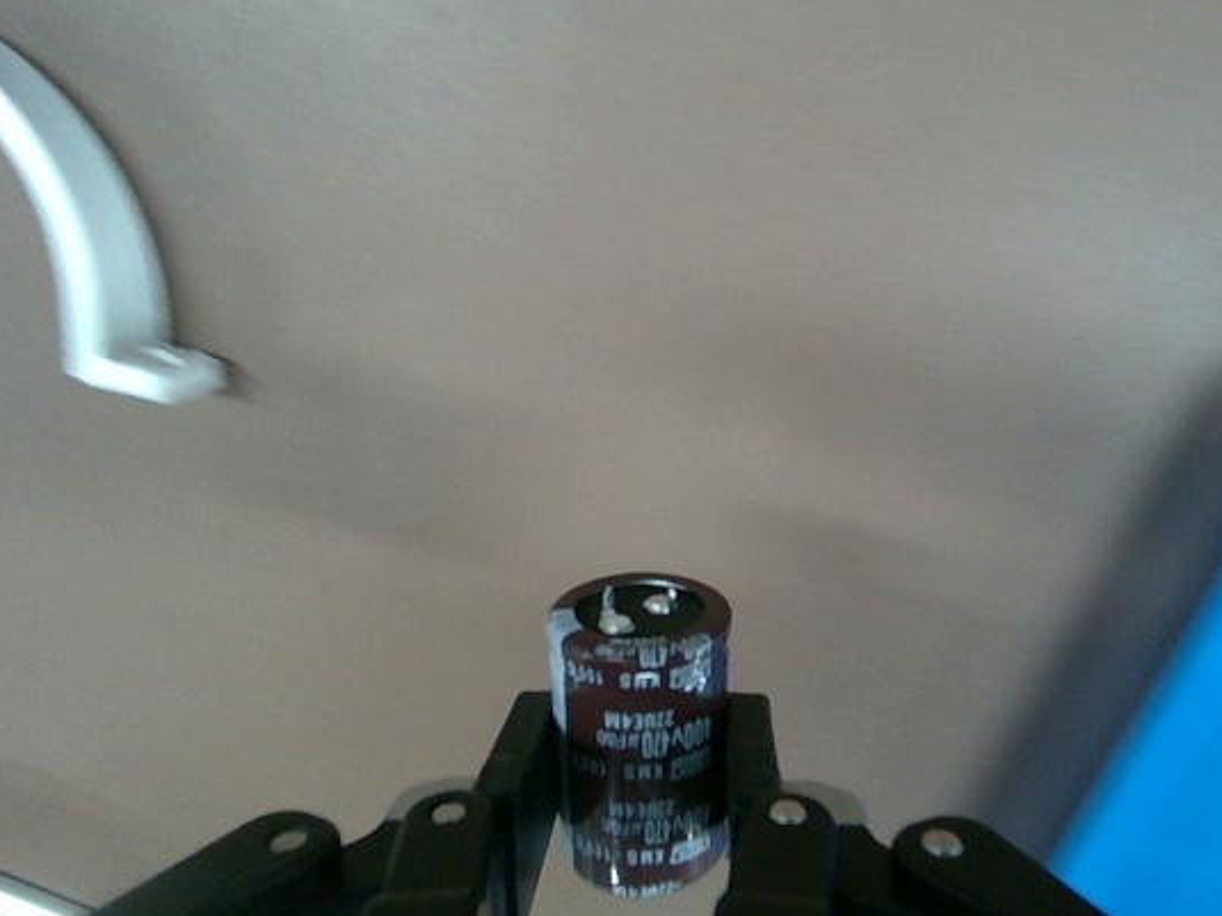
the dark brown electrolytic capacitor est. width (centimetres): 3
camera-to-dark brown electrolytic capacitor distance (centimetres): 14
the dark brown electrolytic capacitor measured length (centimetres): 5
